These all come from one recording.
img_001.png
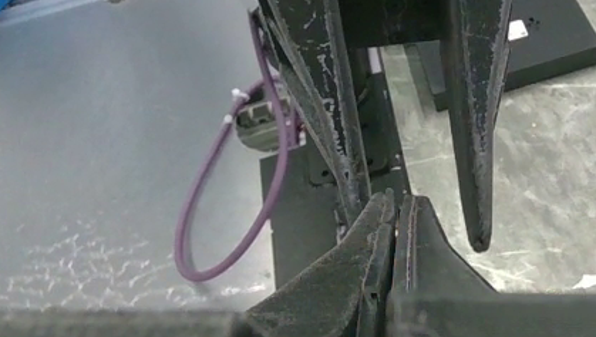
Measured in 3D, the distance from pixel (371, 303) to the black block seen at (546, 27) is 51.6 centimetres.
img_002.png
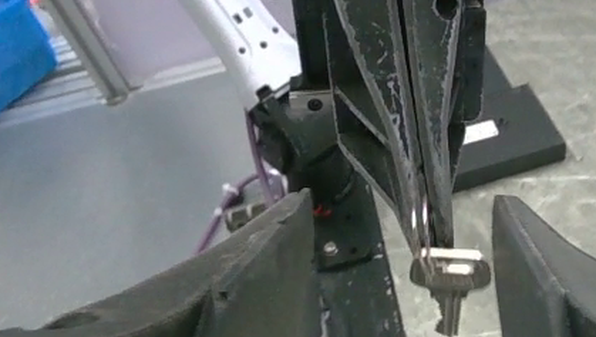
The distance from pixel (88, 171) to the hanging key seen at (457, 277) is 65.2 centimetres.
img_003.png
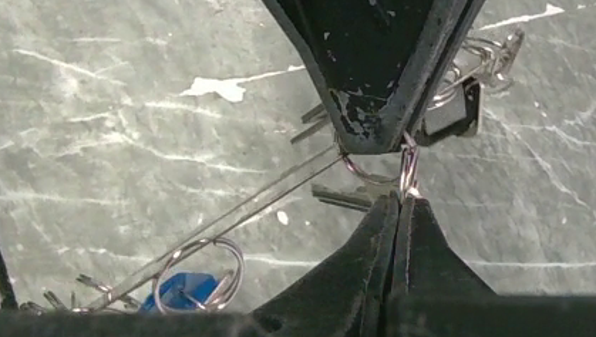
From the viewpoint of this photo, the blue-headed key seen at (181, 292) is 34.1 centimetres away.
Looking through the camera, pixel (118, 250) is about 33.7 centimetres away.
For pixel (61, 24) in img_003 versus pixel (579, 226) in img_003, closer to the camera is pixel (61, 24) in img_003.
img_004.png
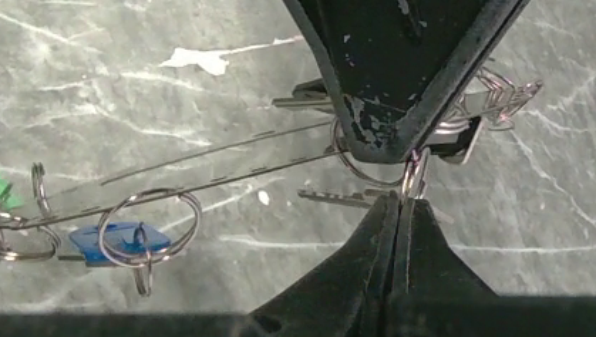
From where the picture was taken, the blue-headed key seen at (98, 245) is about 32.0 centimetres away.
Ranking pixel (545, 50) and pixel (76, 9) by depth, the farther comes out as pixel (545, 50).
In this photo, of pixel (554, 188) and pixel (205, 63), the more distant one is pixel (554, 188).
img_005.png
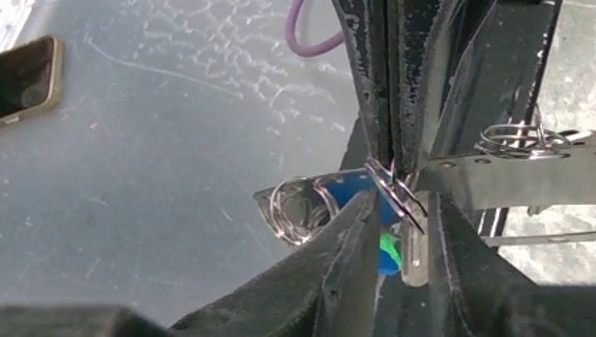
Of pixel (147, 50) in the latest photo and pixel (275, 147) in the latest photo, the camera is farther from pixel (147, 50) in the latest photo.
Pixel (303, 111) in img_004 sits 37.3 centimetres from the camera.
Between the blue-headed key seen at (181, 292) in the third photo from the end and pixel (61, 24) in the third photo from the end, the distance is 15.1 centimetres.
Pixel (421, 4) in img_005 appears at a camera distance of 10.1 centimetres.
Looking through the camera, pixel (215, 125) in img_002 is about 76.7 centimetres away.
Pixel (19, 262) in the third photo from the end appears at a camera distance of 32.1 centimetres.
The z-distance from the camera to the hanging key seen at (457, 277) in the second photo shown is 18.3 centimetres.
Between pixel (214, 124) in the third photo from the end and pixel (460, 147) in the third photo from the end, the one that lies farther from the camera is pixel (460, 147) in the third photo from the end.
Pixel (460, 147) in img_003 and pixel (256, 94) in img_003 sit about 14.8 centimetres from each other.
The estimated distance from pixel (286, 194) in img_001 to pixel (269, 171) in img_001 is 3.2 centimetres.
